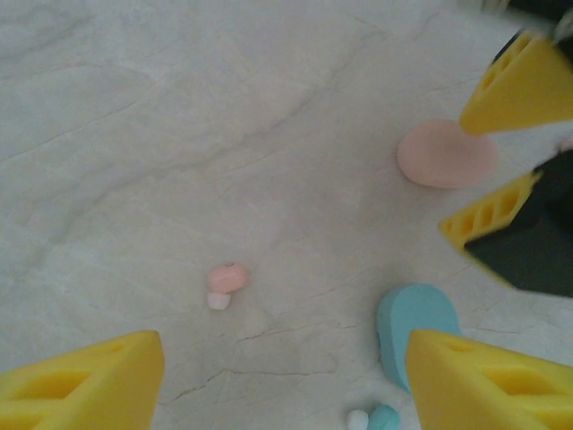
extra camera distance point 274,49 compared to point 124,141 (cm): 4
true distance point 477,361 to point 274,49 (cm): 23
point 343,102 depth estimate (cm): 24
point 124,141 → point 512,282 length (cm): 21
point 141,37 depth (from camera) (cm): 23
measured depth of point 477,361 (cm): 7
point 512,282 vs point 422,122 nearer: point 512,282
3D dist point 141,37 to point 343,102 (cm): 14
